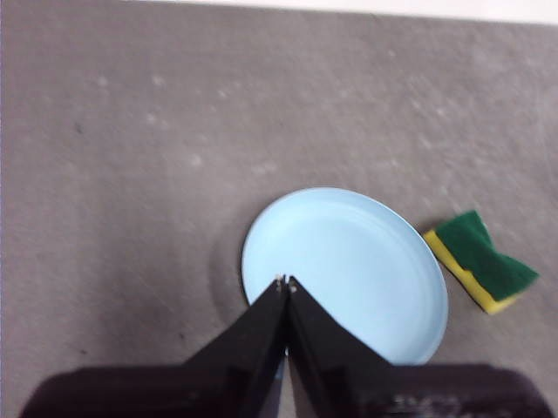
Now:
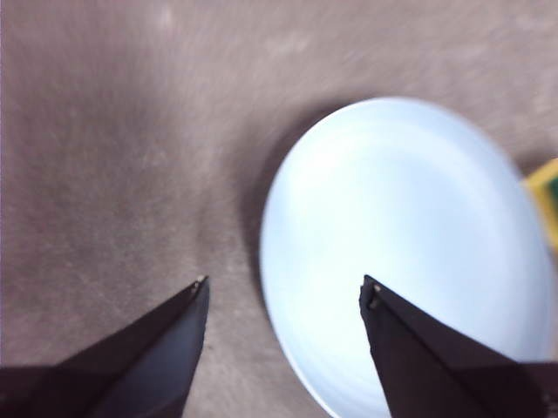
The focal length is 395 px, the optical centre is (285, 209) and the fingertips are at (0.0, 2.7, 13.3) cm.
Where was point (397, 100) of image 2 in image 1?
[329, 189]
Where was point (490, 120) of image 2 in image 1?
[404, 201]
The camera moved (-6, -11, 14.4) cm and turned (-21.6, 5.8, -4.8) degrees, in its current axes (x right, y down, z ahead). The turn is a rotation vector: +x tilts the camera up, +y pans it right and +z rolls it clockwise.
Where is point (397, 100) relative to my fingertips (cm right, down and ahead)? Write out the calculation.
In image 1: (329, 189)
Lens distortion: small
Corrected for the turn = (329, 189) rotated by (21.6, -5.8, 4.8) degrees = (299, 32)
Shift in x = 299 - 397 = -98 px
Pixels from centre = 299 - 285 = 14 px
Depth = (focal length * move right - pixels from centre * move ahead) / shift = (395 * (-6) - 14 * 14.4) / (-98) = (-2370 - 201.6) / (-98) = -2571.6 / (-98) = 26.2 cm
Right of the camera = (x - centre x) * depth / focal length = (397 - 285) * 26.2 / 395 = 7.4 cm
Down from the camera = (y - centre y) * depth / focal length = (100 - 209) * 26.2 / 395 = -7.2 cm
Offset = (right, down, depth) - fingertips = (7.4, -7.2, 26.2) - (0.0, 2.7, 13.3) = (7.4, -9.9, 12.9) cm
Is that point where the fingertips would close? no
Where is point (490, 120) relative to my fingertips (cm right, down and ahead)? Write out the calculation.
In image 1: (404, 201)
Lens distortion: small
Corrected for the turn = (404, 201) rotated by (21.6, -5.8, 4.8) degrees = (375, 55)
Shift in x = 375 - 490 = -115 px
Pixels from centre = 375 - 285 = 90 px
Depth = (focal length * move right - pixels from centre * move ahead) / shift = (395 * (-6) - 90 * 14.4) / (-115) = (-2370 - 1296) / (-115) = -3666 / (-115) = 31.9 cm
Right of the camera: about 16.4 cm
Down from the camera: about -7.2 cm
Offset = (right, down, depth) - fingertips = (16.4, -7.2, 31.9) - (0.0, 2.7, 13.3) = (16.4, -9.9, 18.6) cm
Is that point where the fingertips would close? no
